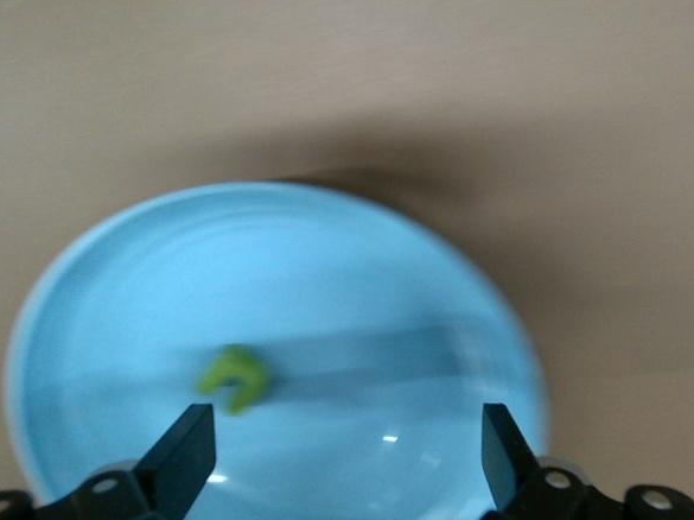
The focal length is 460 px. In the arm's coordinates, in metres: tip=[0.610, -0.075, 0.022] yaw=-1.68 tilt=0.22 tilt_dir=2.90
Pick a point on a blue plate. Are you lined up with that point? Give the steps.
Blue plate: at (383, 336)
Going straight down, the gripper lands at: (353, 381)
Offset right in the image ≈ 0.013 m
Offset up in the image ≈ 0.020 m
Image right, in the arm's axes = (cos(yaw), sin(yaw)) = (cos(-1.68), sin(-1.68)) = (-0.109, -0.994)
Image up, in the arm's axes = (-sin(yaw), cos(yaw)) = (0.994, -0.109)
Move = offset right * image right + offset up * image up = 0.013 * (-0.109, -0.994) + 0.020 * (0.994, -0.109) = (0.018, -0.015) m
New position = tip + move = (0.610, -0.075) + (0.018, -0.015) = (0.628, -0.090) m
Distance to move = sqrt(0.018^2 + (-0.015)^2) = 0.023 m
Lined up (within 0.02 m)? 0.023 >= 0.02, so no
